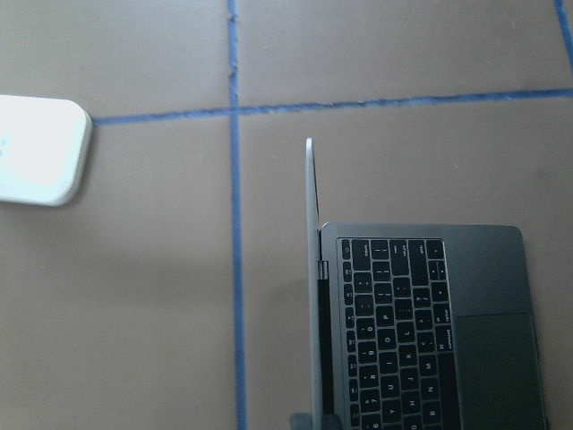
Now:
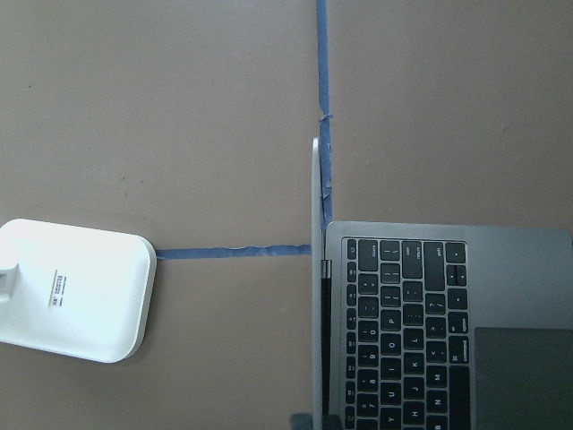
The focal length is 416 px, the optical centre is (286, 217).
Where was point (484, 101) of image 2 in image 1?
out of view
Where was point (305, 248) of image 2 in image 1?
[216, 111]
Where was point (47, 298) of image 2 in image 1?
out of view
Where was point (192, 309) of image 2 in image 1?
[120, 160]
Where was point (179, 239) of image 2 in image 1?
[112, 110]
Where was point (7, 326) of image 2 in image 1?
out of view
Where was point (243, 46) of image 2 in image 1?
out of view
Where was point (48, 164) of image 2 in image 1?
out of view
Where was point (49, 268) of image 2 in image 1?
out of view
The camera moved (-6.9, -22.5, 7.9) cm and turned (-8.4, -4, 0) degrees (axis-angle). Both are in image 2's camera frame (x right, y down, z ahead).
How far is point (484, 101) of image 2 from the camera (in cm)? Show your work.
Match in image 1: out of view, so can't triangulate
Estimated depth ≈ 38.8 cm
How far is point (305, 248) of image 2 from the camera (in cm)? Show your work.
Match in image 1: (216, 111)
Lens distortion: small
Corrected for the turn = (216, 111) rotated by (8.4, 4, 0) degrees = (243, 44)
Shift in y = 44 − 248 = -204 px
Pixels from centre = 44 − 217 = -173 px
Depth = (focal length × move down − pixels from centre × move ahead) / shift = (416 × (-22.5) − (-173) × 7.9) / (-204) = (-9360 − (-1366.7)) / (-204) = -7993.3 / (-204) = 39.2 cm
